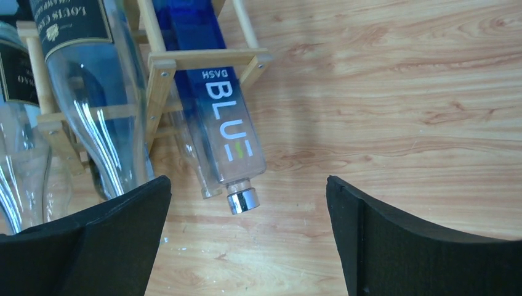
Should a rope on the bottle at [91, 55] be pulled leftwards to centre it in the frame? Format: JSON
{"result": "no"}

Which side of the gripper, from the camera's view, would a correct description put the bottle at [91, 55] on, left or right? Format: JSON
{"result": "left"}

